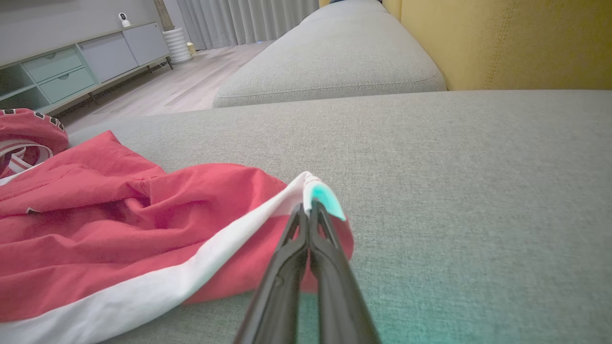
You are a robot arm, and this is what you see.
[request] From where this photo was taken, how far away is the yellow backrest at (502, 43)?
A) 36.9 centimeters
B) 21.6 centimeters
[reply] A
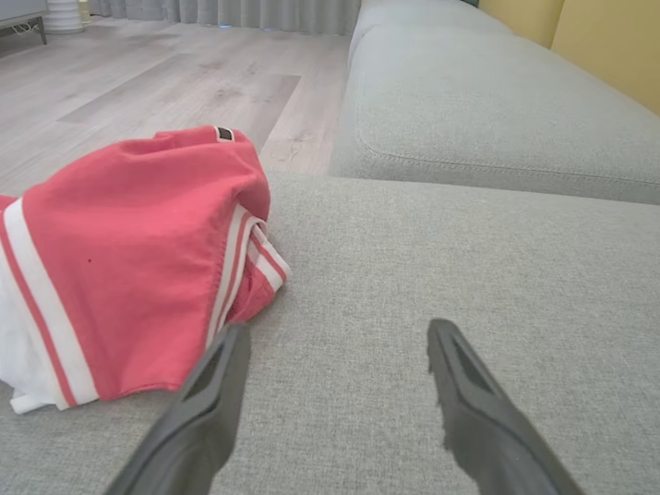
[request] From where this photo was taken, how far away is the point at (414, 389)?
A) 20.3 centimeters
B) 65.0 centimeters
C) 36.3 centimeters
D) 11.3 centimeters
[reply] A
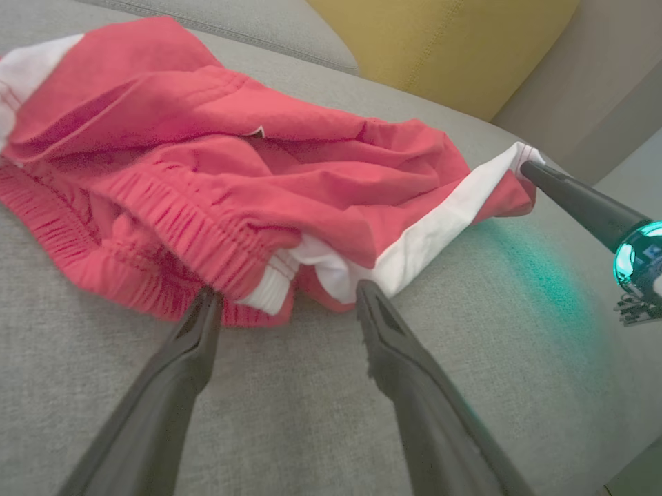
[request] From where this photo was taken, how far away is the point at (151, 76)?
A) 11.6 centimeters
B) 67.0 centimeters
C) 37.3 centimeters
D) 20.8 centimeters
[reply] A
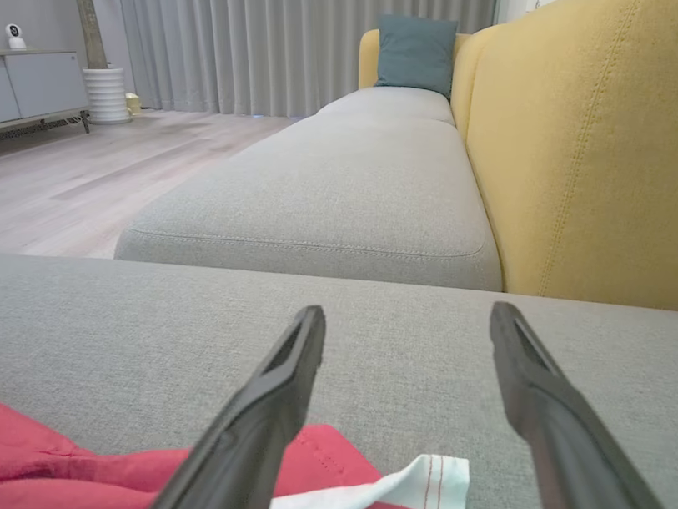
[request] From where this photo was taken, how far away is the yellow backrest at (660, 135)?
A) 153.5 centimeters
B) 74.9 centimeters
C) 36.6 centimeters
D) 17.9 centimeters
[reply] C
